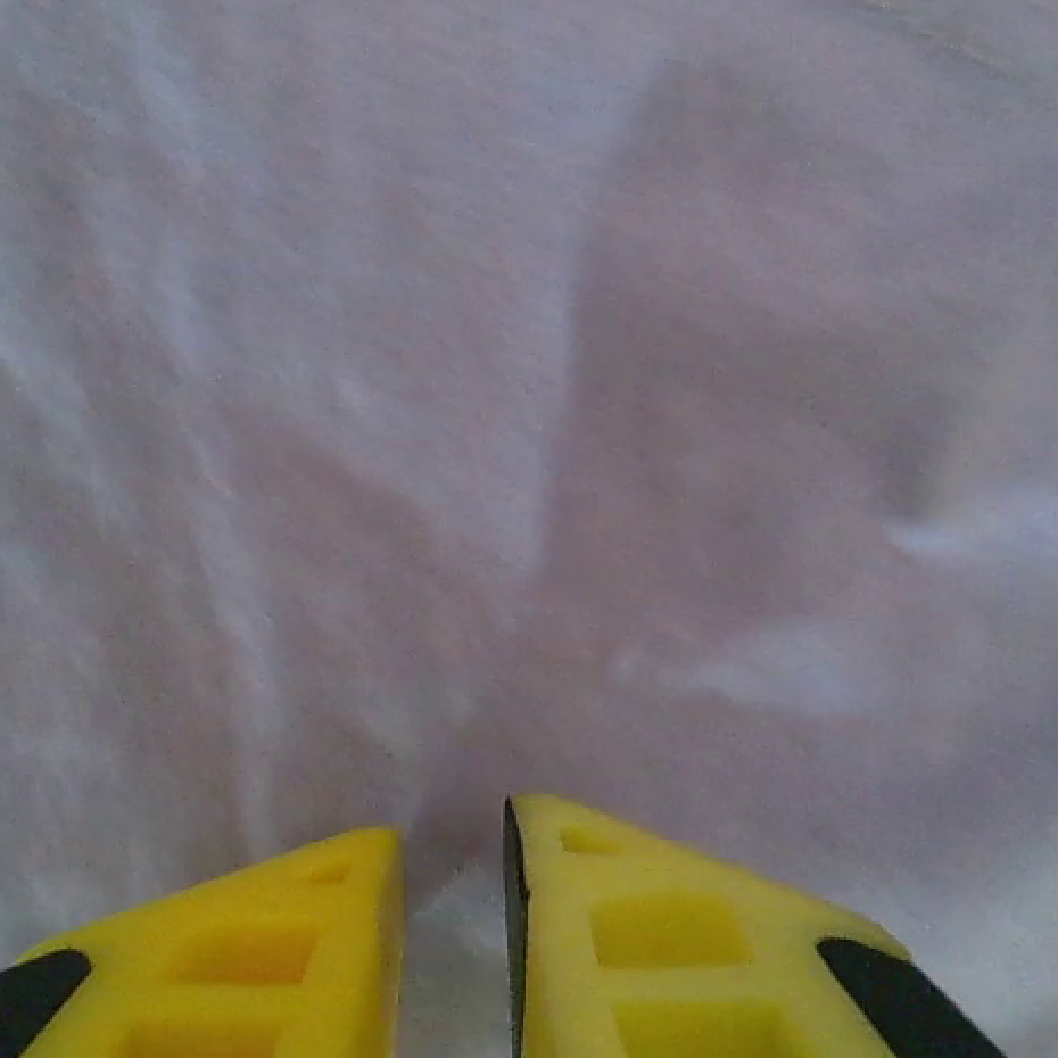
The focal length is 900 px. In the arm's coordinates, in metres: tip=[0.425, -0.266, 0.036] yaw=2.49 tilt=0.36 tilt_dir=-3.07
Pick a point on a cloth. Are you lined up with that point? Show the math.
Cloth: at (419, 392)
Where the gripper would land: (412, 761)
Offset right in the image ~ 0.002 m
Offset up in the image ~ 0.045 m
Image right, in the arm's axes = (cos(yaw), sin(yaw)) = (cos(2.49), sin(2.49)) = (-0.795, 0.606)
Image up, in the arm's axes = (-sin(yaw), cos(yaw)) = (-0.606, -0.795)
Move = offset right * image right + offset up * image up = 0.002 * (-0.795, 0.606) + 0.045 * (-0.606, -0.795) = (-0.029, -0.035) m
Goal = tip + move = (0.425, -0.266) + (-0.029, -0.035) = (0.396, -0.301) m
Distance to move = sqrt((-0.029)**2 + (-0.035)**2) = 0.045 m
Lined up (within 0.02 m)? 0.045 >= 0.02, so no
